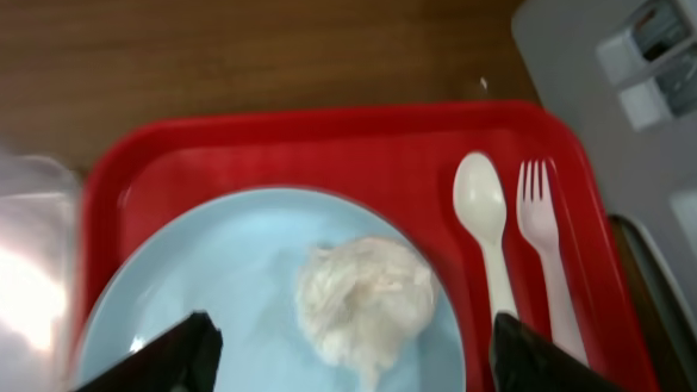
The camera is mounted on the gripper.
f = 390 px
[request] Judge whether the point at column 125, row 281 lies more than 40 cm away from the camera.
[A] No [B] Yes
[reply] A
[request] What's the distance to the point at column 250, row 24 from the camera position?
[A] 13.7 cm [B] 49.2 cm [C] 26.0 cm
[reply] C
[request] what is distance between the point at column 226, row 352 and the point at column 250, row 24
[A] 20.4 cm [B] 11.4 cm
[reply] A
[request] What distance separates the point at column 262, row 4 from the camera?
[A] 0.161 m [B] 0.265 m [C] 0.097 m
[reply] B
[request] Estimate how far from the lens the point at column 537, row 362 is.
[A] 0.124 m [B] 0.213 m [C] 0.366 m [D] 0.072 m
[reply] D
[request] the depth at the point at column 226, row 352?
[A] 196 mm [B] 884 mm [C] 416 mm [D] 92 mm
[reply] A
